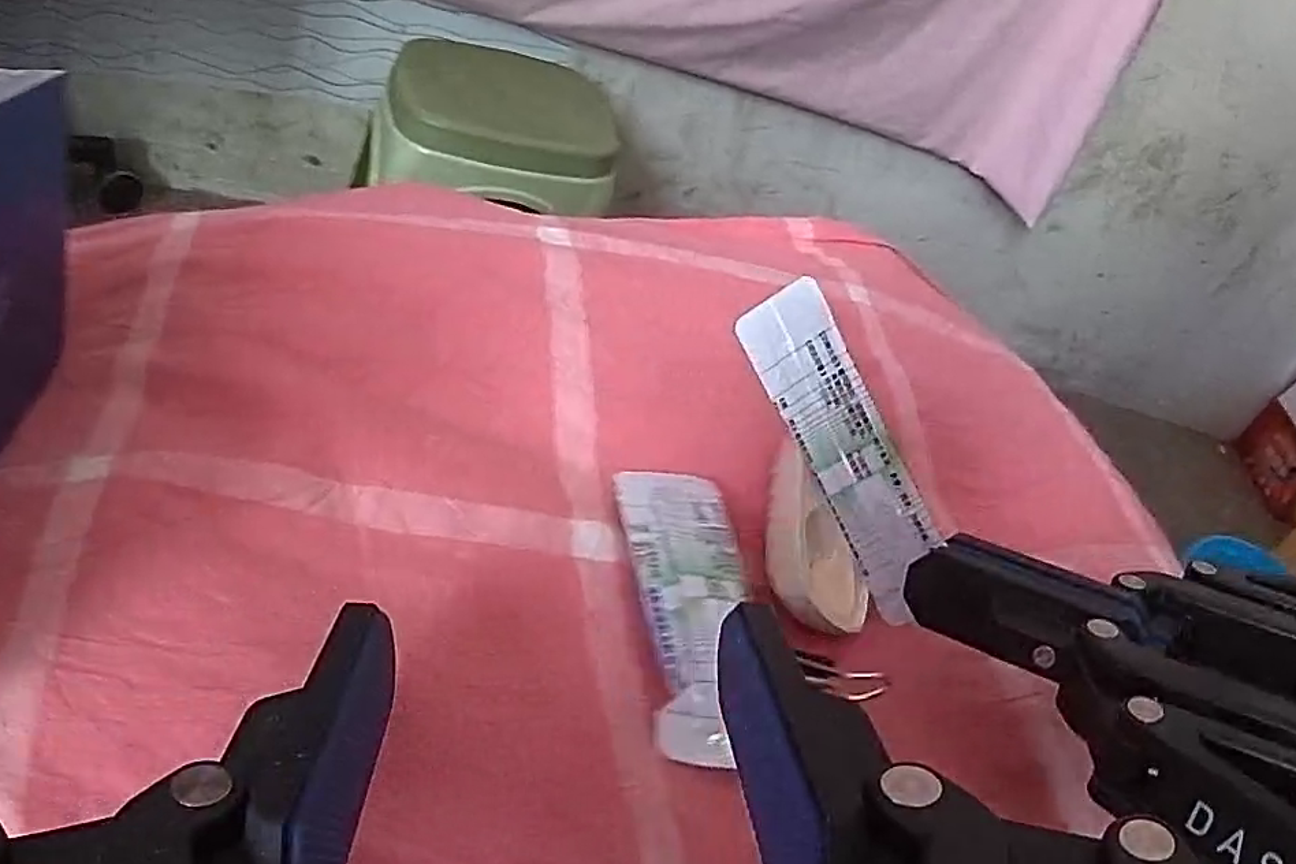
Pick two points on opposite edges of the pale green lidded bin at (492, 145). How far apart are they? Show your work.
Actual size: about 24.1 cm
Opposite edges: (374, 106), (622, 146)
Size in the image = sqrt((622 - 374)^2 + (146 - 106)^2) = 251 px
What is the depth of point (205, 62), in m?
0.89
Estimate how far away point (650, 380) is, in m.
0.21
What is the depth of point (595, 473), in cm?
18.3
